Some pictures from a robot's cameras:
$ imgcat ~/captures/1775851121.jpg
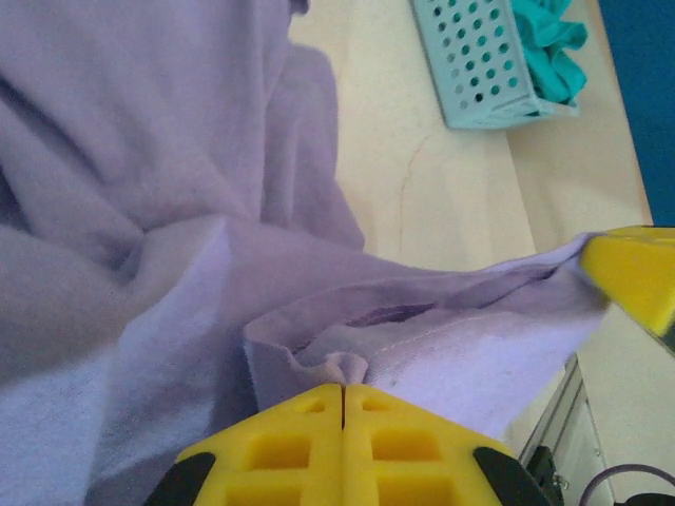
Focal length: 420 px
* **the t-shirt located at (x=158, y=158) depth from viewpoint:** 13 centimeters
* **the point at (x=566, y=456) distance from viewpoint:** 49 centimeters
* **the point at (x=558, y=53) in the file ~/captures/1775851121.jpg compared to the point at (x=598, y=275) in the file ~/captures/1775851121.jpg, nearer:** the point at (x=598, y=275) in the file ~/captures/1775851121.jpg
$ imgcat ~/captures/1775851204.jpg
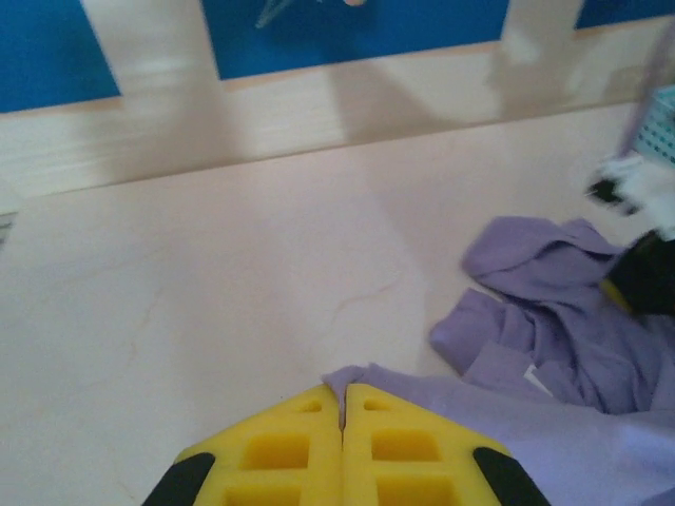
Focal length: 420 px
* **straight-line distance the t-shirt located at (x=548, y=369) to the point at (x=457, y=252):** 18 centimeters
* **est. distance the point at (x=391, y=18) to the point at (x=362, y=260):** 33 centimeters
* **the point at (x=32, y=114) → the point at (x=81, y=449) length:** 41 centimeters
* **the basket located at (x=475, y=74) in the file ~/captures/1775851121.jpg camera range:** 37 centimeters
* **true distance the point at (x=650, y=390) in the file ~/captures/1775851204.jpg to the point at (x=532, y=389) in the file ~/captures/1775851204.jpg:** 10 centimeters
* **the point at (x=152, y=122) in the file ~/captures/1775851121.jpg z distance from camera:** 13 centimeters
